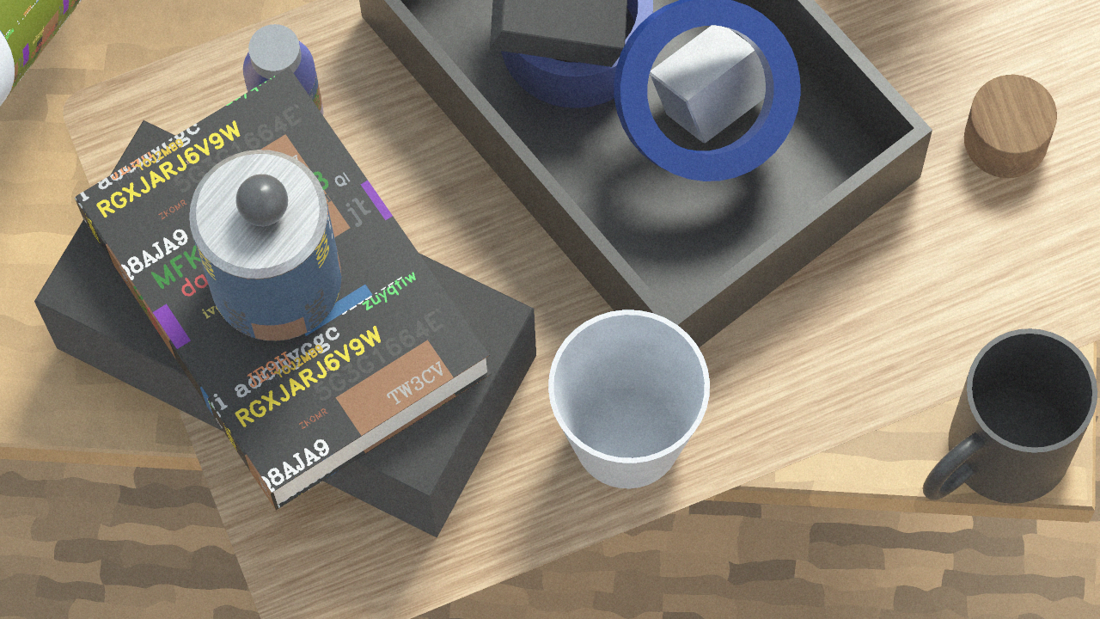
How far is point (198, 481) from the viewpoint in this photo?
256.7 centimetres

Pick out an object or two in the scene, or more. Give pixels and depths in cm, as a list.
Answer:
- can [271, 260]: 172.6 cm
- ball [261, 199]: 170.9 cm

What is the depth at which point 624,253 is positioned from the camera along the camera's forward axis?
1967 millimetres

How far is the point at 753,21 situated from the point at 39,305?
44.8cm

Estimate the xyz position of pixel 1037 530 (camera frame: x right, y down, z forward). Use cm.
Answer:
(38.2, 17.3, 254.5)

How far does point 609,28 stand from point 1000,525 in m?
0.772

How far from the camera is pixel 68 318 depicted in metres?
1.871

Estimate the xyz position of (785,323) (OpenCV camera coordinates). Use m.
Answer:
(0.141, 0.009, 1.954)

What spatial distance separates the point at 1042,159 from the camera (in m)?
1.984

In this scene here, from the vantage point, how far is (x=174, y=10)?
6.656 feet

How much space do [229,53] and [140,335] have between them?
0.767 ft

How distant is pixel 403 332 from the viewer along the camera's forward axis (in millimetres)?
1828

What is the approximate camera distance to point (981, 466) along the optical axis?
1.873m

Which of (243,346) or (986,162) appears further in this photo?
(986,162)

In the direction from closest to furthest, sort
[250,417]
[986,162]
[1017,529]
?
[250,417], [986,162], [1017,529]

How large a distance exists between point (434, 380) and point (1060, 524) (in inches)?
34.36

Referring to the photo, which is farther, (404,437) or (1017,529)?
(1017,529)

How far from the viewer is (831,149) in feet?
6.522
